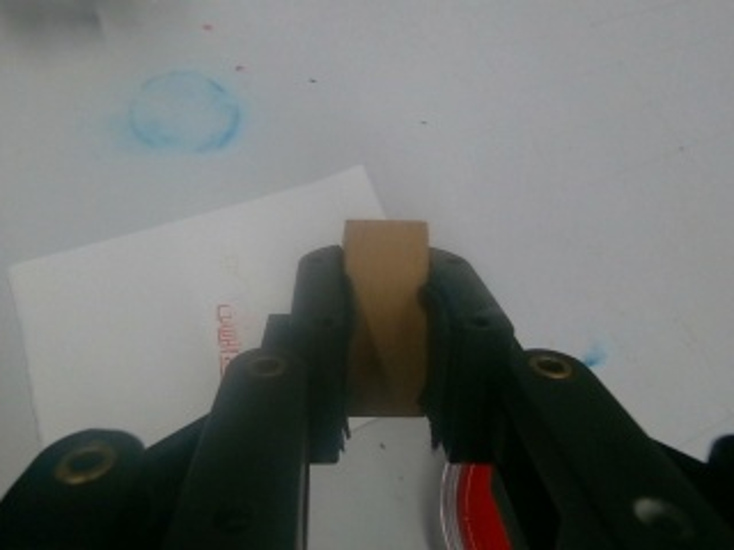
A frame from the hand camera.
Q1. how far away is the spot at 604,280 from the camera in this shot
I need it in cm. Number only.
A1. 23.4

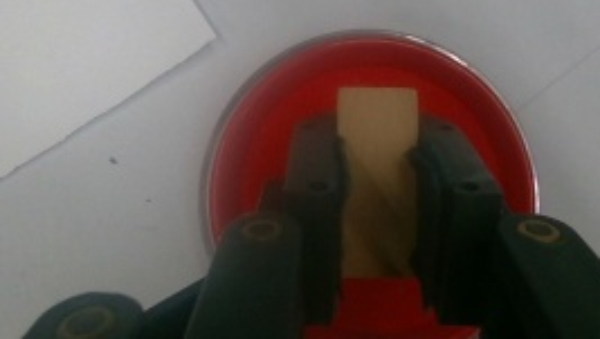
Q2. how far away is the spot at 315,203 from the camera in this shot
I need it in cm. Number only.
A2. 7.5

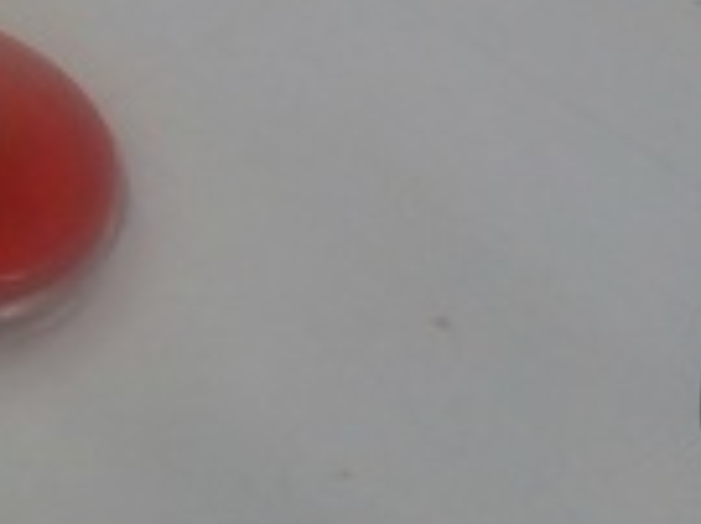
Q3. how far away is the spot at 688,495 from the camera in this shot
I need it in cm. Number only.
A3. 23.0

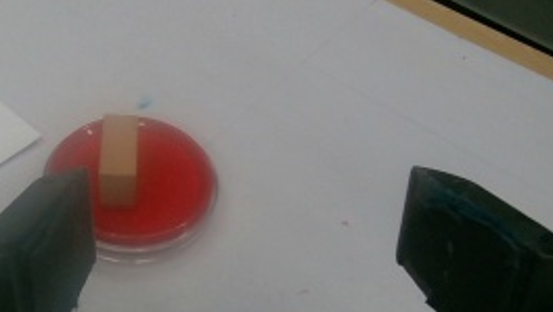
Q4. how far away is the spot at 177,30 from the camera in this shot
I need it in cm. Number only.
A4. 32.1

